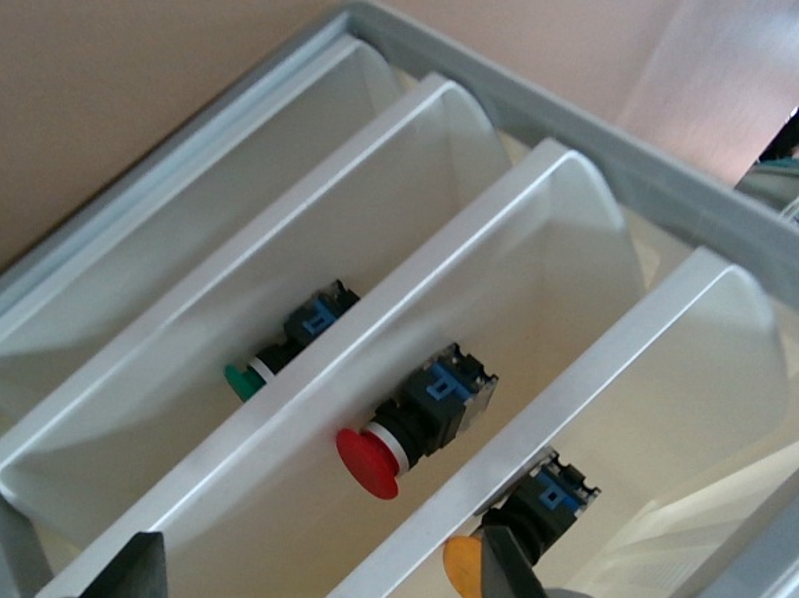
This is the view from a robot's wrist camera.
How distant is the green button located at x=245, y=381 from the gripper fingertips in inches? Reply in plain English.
Measured from the fingertips, the green button located at x=245, y=381 is 4.7 in away.
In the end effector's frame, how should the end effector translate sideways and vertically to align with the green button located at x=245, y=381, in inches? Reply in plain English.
In the gripper frame, pointing the fingers straight at the green button located at x=245, y=381 calls for a shift of 1.8 in to the left and 1.2 in up.
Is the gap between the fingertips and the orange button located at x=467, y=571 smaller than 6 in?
yep
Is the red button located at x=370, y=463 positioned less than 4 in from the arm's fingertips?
yep
